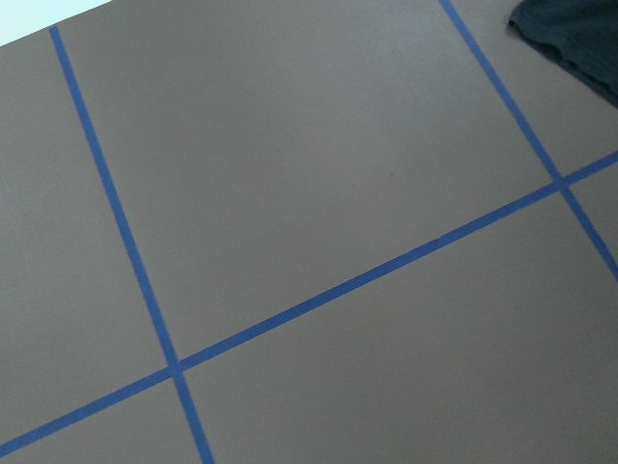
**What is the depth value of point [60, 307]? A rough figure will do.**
~42 centimeters

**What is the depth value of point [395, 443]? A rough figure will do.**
~39 centimeters

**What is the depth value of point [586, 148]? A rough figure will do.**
~44 centimeters

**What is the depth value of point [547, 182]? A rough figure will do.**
~44 centimeters

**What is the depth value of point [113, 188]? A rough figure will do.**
~45 centimeters

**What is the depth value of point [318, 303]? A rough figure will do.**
~42 centimeters

